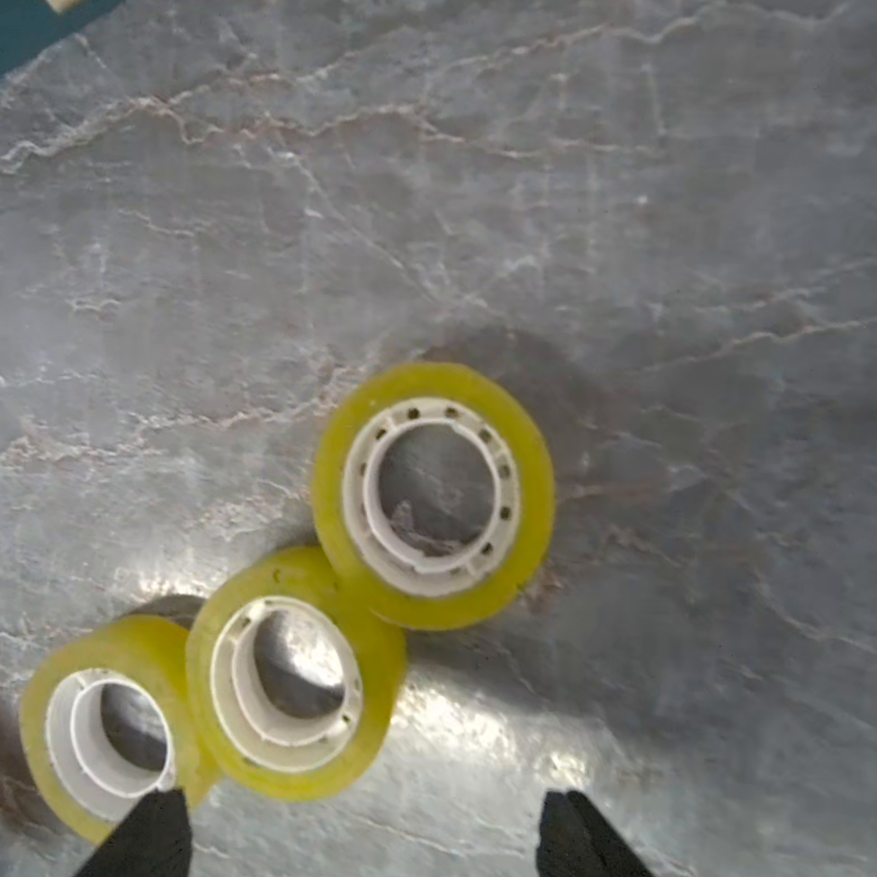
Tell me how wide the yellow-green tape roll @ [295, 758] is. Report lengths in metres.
0.047 metres wide.

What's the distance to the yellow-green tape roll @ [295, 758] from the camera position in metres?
Approximately 0.132 metres.

